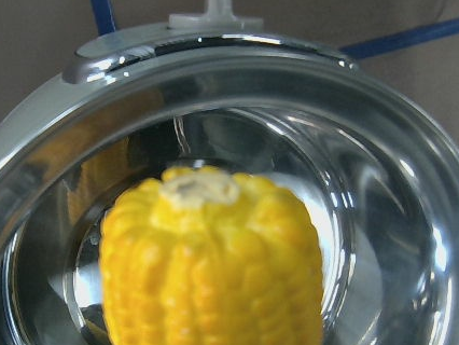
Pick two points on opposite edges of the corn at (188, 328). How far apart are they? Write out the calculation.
Physical size ~ 5.3 cm
Opposite edges: (108, 328), (321, 328)
Apparent size = 321 - 108 = 213 px
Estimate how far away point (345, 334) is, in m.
0.285
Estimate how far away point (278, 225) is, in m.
0.111
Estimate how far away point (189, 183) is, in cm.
11.7
